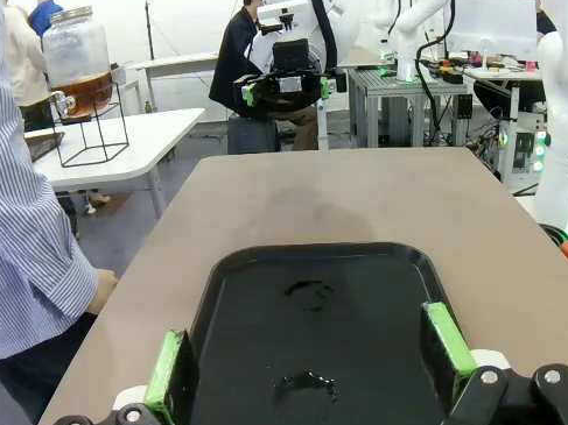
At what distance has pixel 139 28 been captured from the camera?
364.4 centimetres

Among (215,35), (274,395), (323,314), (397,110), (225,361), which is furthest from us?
(215,35)

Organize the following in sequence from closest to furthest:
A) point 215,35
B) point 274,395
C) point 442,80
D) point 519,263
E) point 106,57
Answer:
point 274,395 → point 519,263 → point 106,57 → point 442,80 → point 215,35

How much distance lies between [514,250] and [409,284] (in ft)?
0.566

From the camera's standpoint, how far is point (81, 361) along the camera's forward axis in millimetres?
387

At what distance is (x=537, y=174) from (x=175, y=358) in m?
3.057

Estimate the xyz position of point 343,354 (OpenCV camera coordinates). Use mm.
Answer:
(56, 135, 382)

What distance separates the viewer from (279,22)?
58.5 centimetres

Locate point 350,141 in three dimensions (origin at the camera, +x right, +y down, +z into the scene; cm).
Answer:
(51.3, -55.2, 319.6)

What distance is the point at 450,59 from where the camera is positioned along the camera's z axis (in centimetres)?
262.9

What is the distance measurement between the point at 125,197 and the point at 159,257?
8.462 feet

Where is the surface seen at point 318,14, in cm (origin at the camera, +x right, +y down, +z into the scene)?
(5.5, -32.6, 63.8)

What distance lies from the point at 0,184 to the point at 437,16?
2.801m

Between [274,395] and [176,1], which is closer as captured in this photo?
[274,395]

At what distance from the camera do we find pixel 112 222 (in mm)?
2602

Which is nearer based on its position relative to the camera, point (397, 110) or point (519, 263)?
point (519, 263)

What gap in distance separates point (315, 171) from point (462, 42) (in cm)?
213.6

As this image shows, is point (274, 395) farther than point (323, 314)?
No

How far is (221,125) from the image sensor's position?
4.113 m

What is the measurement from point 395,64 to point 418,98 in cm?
45.4

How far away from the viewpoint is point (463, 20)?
224.9 centimetres

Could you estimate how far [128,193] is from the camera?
2987 mm

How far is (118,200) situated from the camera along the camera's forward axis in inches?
113.86
